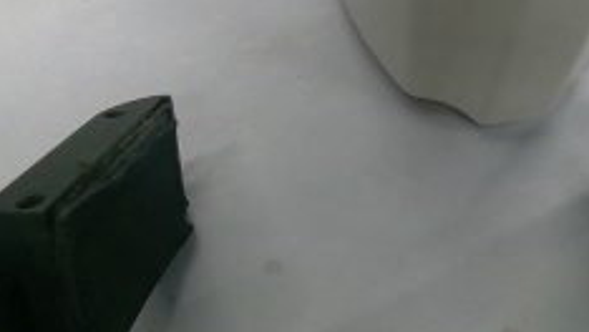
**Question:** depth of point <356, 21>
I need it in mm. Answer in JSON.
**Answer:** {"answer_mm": 115}

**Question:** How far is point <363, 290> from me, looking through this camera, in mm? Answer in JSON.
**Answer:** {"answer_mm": 98}

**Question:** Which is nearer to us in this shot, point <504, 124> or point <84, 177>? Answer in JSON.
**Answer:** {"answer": "point <84, 177>"}

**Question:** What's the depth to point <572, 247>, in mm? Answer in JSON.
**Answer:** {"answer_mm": 96}

